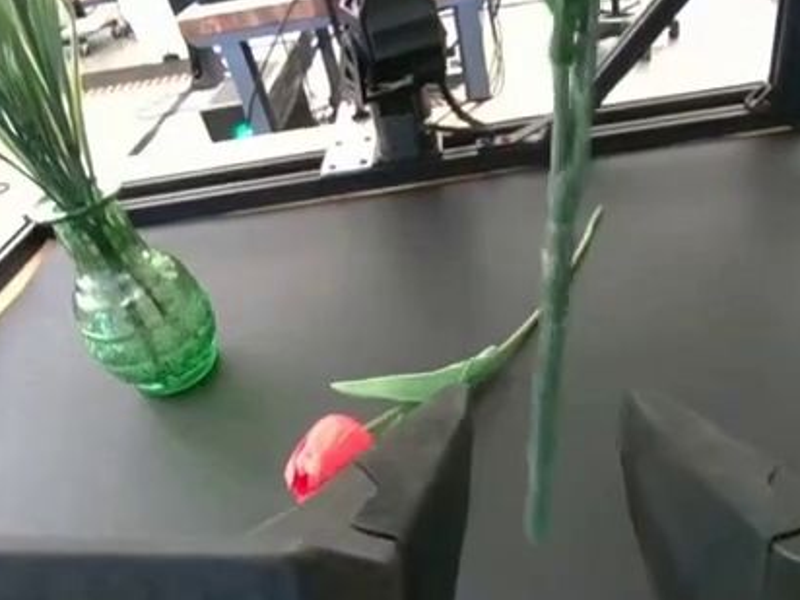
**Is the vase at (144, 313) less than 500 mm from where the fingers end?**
Yes.

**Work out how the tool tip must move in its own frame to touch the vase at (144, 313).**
Left: 220 mm / down: 74 mm / forward: 252 mm.

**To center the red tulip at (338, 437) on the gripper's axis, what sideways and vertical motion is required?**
Left: 89 mm / down: 113 mm.

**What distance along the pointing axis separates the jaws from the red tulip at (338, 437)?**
Approximately 178 mm.

